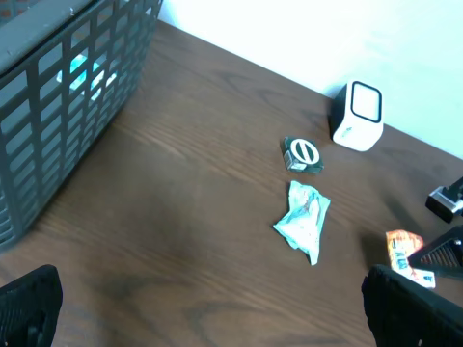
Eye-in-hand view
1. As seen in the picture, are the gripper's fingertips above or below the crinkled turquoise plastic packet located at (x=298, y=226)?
Below.
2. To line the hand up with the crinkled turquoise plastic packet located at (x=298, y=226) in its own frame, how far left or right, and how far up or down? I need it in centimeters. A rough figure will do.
13 centimeters right, then 19 centimeters down.
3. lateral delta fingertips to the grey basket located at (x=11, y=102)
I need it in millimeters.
114 millimeters left.
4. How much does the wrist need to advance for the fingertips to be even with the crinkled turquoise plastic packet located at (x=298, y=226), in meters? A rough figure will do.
0.30 meters.
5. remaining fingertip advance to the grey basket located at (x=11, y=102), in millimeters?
108 millimeters.
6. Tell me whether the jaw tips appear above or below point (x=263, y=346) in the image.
Above.
